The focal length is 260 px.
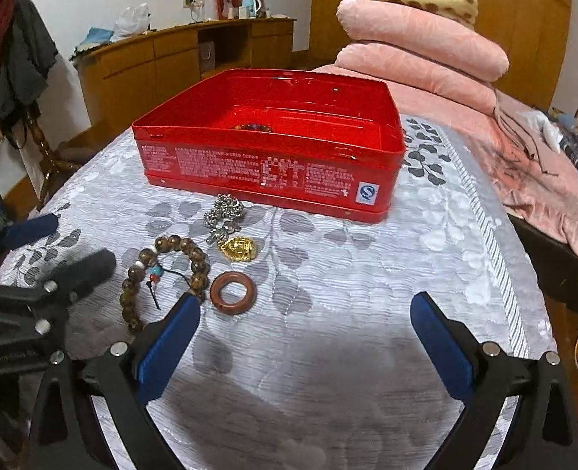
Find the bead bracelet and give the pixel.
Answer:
(165, 272)

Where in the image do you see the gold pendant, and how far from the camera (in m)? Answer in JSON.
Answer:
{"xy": [241, 248], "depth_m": 0.179}

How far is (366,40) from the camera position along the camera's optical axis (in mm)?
714

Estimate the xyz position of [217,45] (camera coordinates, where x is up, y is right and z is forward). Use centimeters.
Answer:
(159.0, -63.7, 169.0)

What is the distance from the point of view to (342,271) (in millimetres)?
173

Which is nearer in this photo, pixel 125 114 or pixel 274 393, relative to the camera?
pixel 274 393

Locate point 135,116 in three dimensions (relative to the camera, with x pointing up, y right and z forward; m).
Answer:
(0.725, -0.981, 1.281)

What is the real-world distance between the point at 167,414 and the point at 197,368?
0.035 m

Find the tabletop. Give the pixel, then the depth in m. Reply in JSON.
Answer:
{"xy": [346, 285], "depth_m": 0.166}

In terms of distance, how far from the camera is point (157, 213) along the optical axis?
21.1 cm

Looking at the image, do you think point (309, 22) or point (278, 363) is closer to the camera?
point (278, 363)

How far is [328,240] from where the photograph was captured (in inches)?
7.55

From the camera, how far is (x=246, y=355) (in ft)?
0.442

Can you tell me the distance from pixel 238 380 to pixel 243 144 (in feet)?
0.515

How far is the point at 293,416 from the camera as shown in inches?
4.31

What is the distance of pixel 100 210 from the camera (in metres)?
0.214

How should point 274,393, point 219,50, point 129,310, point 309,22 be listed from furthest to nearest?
point 309,22 > point 219,50 > point 129,310 > point 274,393

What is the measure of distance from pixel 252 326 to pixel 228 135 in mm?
134

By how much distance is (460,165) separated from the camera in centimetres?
27.7

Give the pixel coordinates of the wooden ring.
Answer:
(233,292)

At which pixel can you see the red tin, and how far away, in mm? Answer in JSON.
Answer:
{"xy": [271, 151], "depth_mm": 180}

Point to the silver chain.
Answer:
(224, 211)

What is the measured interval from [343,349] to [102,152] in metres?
0.402
